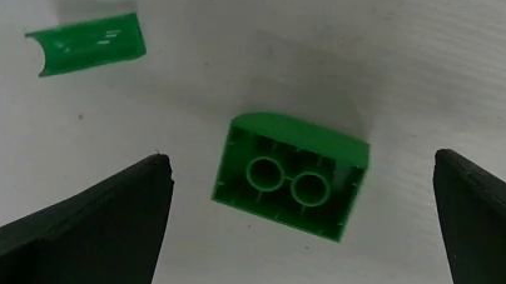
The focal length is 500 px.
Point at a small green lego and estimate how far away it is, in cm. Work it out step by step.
Location: (289, 170)
Endpoints: (225, 151), (356, 192)
Span in the image = √((356 - 225)² + (192 - 151)²) = 137 px
True span ≈ 4.7 cm
Distance = focal length × true span / span in the image = 500 × 4.7 / 137 = 17.2 cm
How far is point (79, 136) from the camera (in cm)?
19.6
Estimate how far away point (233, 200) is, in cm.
17.1
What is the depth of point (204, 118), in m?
0.187
